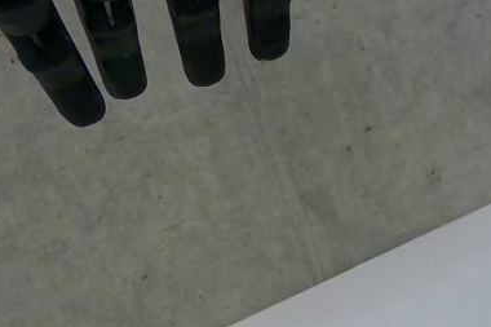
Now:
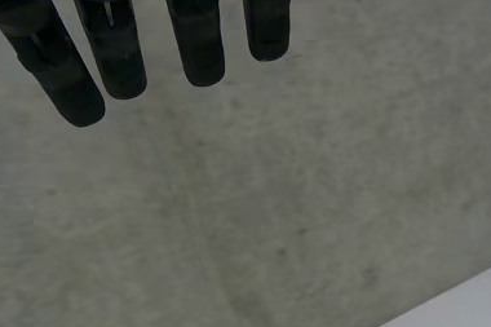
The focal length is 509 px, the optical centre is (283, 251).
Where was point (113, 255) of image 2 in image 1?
[188, 145]
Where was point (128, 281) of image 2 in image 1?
[203, 171]
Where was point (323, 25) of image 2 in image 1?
out of view
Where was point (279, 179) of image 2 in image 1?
[348, 74]
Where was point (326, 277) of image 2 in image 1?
[390, 176]
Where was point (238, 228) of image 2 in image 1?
[307, 123]
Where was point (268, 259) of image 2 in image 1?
[335, 155]
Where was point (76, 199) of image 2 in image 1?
[154, 89]
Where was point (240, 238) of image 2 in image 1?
[309, 133]
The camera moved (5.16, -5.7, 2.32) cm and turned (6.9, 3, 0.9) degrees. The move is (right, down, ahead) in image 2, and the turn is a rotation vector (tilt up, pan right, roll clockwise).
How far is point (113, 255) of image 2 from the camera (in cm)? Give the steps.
Same point in image 1: (188, 145)
Lens distortion: small
Corrected for the turn = (188, 145) rotated by (-6.9, -3, -0.9) degrees = (161, 209)
Shift in x = 161 - 113 = 48 px
Pixels from centre = 161 - 283 = -122 px
Depth = (focal length × move right - pixels from centre × move ahead) / shift = (509 × 5.16 - (-122) × 2.32) / 48 = (2626.44 - (-283.04)) / 48 = 2909.48 / 48 = 60.6 cm
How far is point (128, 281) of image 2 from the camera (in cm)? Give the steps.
Same point in image 1: (203, 171)
Lens distortion: small
Corrected for the turn = (203, 171) rotated by (-6.9, -3, -0.9) degrees = (176, 234)
Shift in x = 176 - 128 = 48 px
Pixels from centre = 176 - 283 = -107 px
Depth = (focal length × move right - pixels from centre × move ahead) / shift = (509 × 5.16 - (-107) × 2.32) / 48 = (2626.44 - (-248.24)) / 48 = 2874.68 / 48 = 59.9 cm
